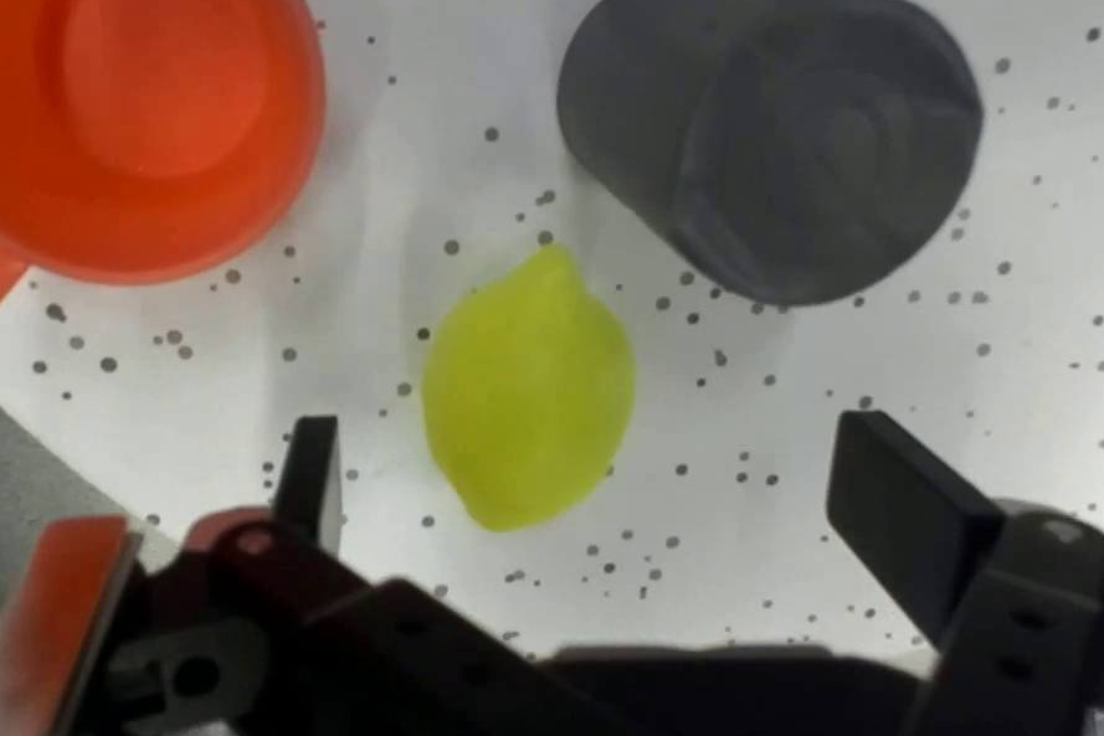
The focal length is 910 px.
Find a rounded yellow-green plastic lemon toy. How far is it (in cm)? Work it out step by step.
Location: (528, 385)
Edges: (466, 299), (591, 489)
Span in pixels = sqrt((591 - 466)^2 + (489 - 299)^2) = 227 px
Actual span ≈ 4.8 cm
Depth = focal length * actual span / span in pixels = 910 * 4.8 / 227 = 19.2 cm
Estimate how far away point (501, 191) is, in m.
0.179
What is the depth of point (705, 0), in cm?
13.0
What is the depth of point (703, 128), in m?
0.114
